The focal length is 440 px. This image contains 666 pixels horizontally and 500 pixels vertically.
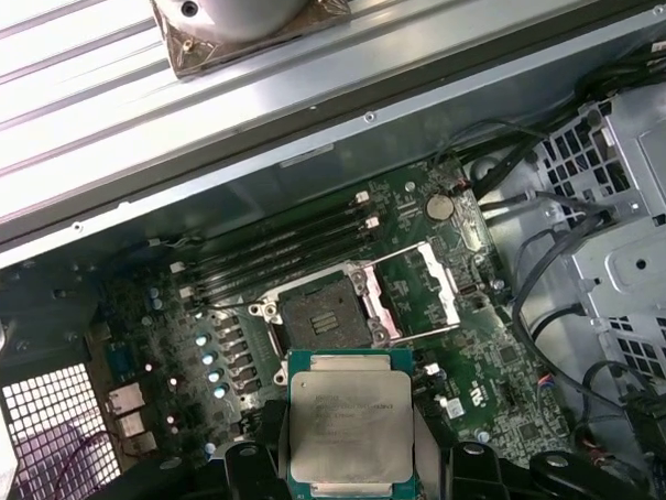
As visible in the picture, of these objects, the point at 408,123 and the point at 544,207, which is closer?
the point at 408,123

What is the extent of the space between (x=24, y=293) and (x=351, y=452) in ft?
0.618

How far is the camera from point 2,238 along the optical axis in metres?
0.189

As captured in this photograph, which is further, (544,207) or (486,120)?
(544,207)

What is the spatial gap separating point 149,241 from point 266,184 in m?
0.097

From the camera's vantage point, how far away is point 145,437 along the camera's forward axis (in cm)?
31.1

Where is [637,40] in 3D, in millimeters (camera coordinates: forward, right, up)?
(244, 170, 117)

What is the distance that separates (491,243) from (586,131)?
0.326ft

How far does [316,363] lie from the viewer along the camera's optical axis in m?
0.158

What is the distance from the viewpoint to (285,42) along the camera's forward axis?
1.223 ft

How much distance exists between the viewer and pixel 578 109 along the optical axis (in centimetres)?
29.7

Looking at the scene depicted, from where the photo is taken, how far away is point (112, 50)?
37.6 centimetres

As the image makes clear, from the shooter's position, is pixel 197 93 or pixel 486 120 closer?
pixel 486 120

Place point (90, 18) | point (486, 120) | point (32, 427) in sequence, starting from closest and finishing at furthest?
point (32, 427)
point (486, 120)
point (90, 18)

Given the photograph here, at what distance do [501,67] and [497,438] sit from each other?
26.3 centimetres

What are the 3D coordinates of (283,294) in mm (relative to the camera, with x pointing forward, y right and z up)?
(333, -38, -34)

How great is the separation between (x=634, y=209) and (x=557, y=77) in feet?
0.306

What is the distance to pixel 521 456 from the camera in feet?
1.069

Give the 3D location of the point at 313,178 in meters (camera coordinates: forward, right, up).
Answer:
(0.288, -0.013, 0.047)

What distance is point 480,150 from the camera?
0.356 metres

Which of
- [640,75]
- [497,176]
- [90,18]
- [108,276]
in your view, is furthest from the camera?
[90,18]

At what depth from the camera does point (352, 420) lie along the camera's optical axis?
0.501ft

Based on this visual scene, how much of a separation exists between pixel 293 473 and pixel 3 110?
0.400 meters
